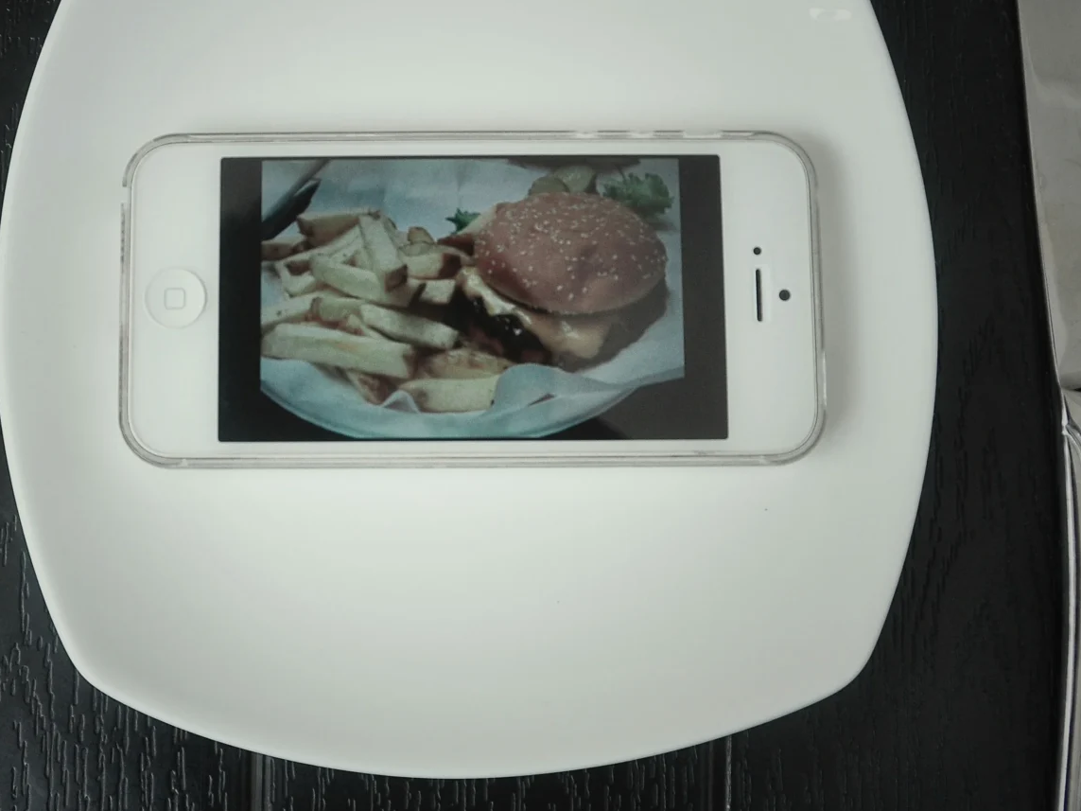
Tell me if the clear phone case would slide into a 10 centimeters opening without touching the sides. Yes.
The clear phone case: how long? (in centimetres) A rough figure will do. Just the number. 13
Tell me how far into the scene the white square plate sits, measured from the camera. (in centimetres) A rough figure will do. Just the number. 24
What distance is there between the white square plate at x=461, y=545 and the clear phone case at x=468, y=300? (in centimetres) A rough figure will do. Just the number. 4
